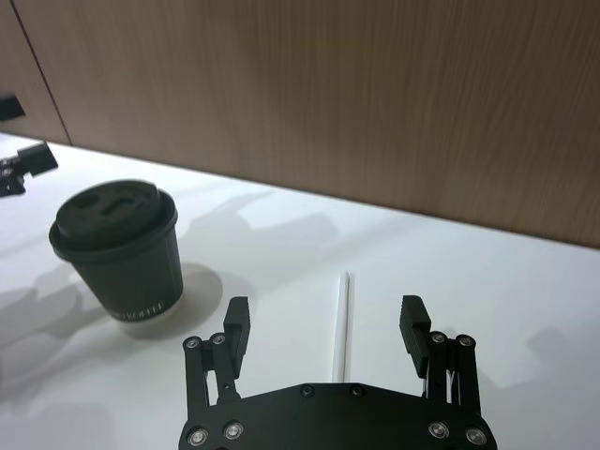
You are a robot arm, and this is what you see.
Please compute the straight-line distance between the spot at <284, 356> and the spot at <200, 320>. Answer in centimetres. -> It comes to 8.3 cm.
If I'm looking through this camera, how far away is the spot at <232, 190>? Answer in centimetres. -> It's 49.5 cm away.
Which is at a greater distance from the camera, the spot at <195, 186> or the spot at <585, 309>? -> I'd go with the spot at <195, 186>.
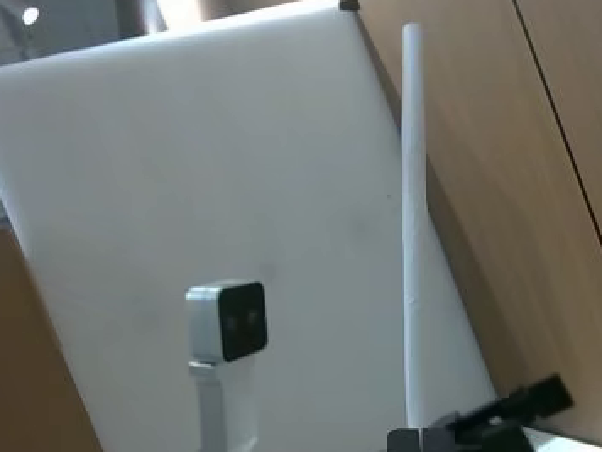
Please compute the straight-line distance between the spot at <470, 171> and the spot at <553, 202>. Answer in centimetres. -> It comes to 15.6 cm.
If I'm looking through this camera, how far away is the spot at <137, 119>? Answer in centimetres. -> It's 88.0 cm away.
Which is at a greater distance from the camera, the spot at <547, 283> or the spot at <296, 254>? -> I'd go with the spot at <296, 254>.
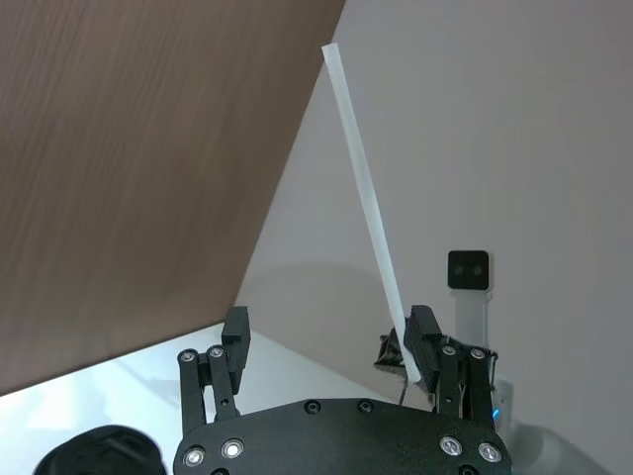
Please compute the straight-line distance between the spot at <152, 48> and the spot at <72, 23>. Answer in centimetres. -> It comes to 10.0 cm.
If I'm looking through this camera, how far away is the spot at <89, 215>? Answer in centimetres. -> It's 46.0 cm away.
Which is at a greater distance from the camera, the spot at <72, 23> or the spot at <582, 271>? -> I'd go with the spot at <582, 271>.
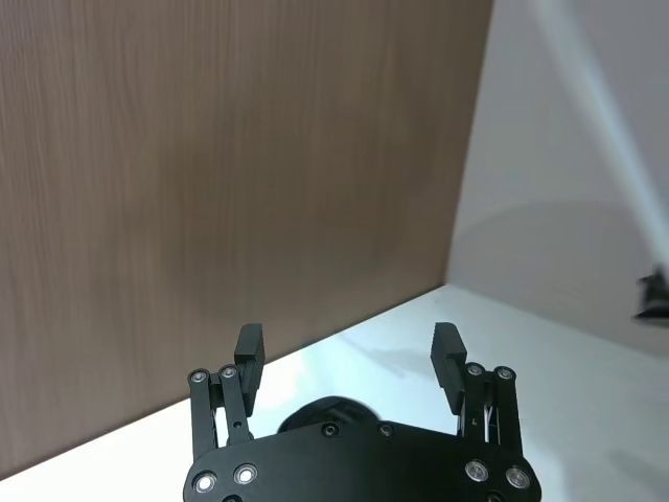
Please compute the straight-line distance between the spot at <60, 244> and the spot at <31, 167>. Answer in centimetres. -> It comes to 6.4 cm.
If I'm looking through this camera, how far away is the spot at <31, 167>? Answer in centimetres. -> It's 30.8 cm away.
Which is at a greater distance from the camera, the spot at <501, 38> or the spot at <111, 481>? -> I'd go with the spot at <501, 38>.
